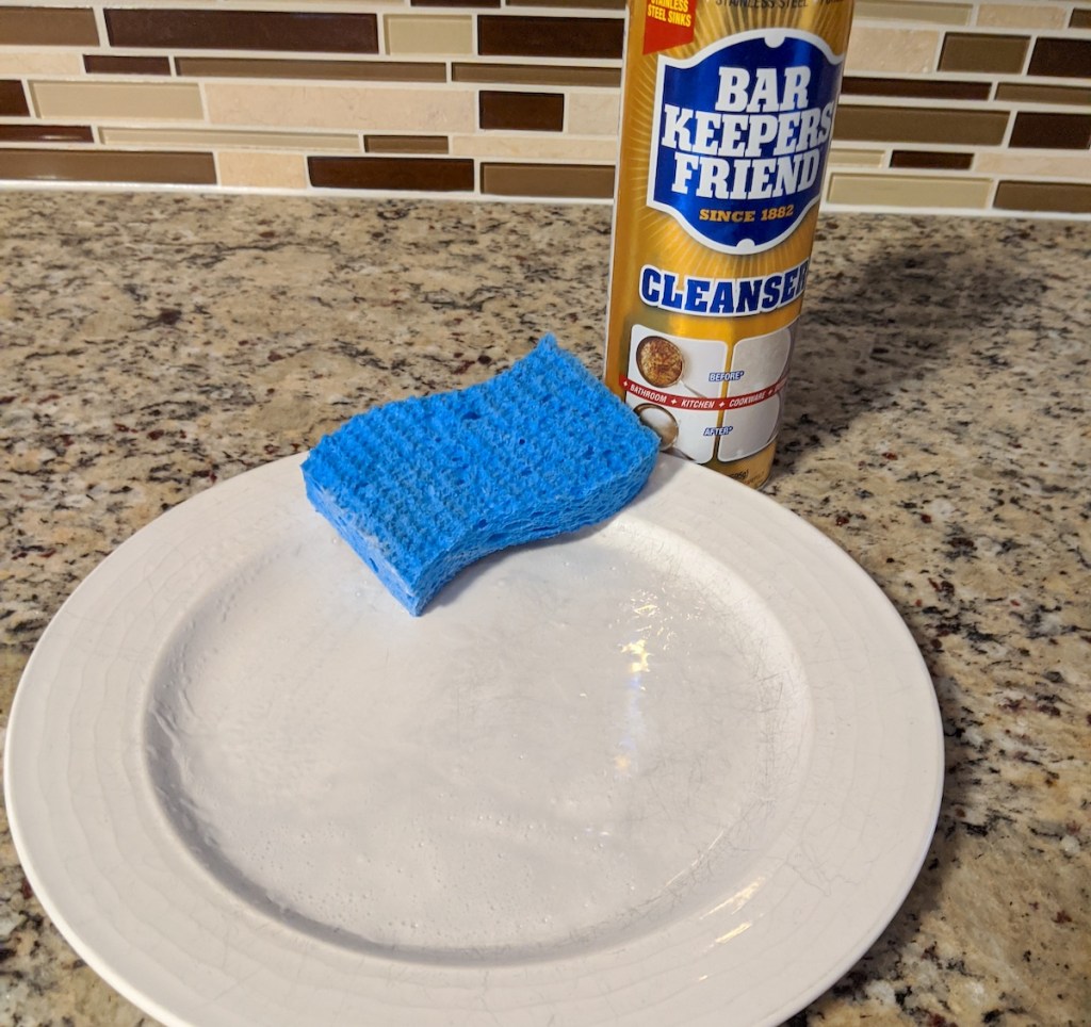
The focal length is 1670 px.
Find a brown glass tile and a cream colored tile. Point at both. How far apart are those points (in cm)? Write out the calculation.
Brown glass tile: at (243, 31), depth ≈ 81.0 cm
Cream colored tile: at (343, 107), depth ≈ 83.6 cm
Gap across the image ≈ 5.4 cm
Depth gap = 83.6 - 81.0 = 2.6 cm
Total distance = √(gap across the image² + depth gap²) = √(5.4² + 2.6²) = 6.0 cm
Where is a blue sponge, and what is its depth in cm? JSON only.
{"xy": [477, 470], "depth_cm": 60.7}
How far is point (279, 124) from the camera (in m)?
0.843
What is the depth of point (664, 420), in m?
0.624
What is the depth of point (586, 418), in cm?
61.8
